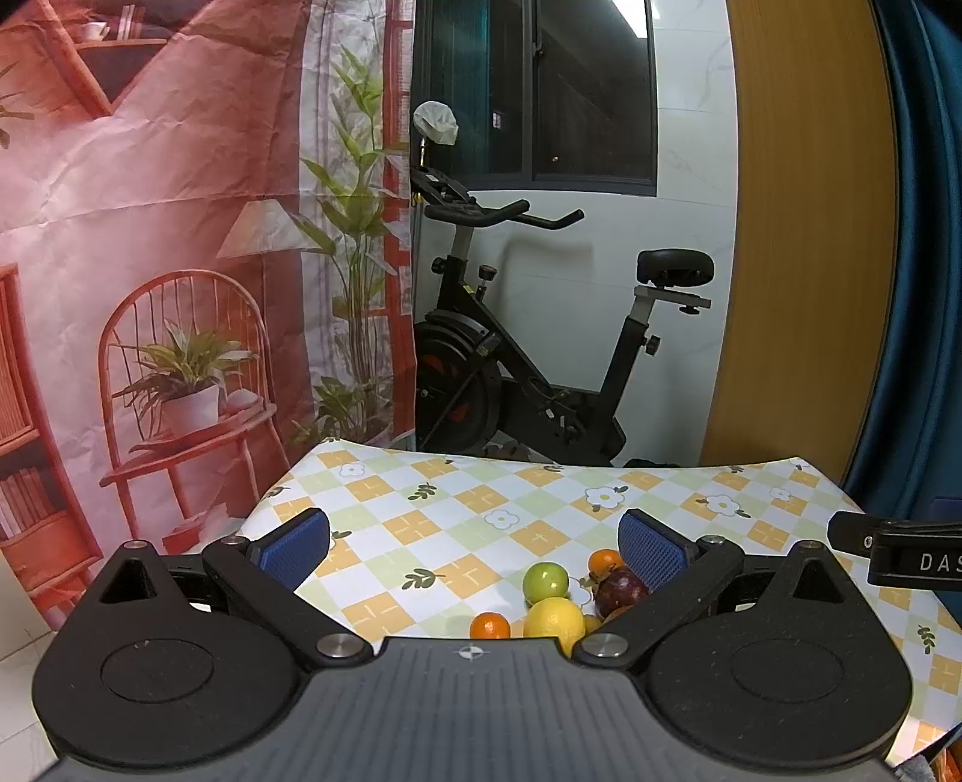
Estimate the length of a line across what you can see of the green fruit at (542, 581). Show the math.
Physical size ≈ 4.6 cm
Edge pixels: (522, 587), (568, 575)
Size in pixels = √((568 − 522)² + (587 − 575)²) = 48 px
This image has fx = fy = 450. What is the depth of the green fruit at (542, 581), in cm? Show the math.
Depth = focal length × physical size ÷ size in pixels = 450 × 4.6 ÷ 48 = 43.1 cm
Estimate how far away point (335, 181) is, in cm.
97.3
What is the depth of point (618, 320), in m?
1.399
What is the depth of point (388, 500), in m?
0.599
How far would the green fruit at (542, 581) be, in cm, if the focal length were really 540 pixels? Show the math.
Depth = focal length × physical size ÷ size in pixels = 540 × 4.6 ÷ 48 = 51.8 cm
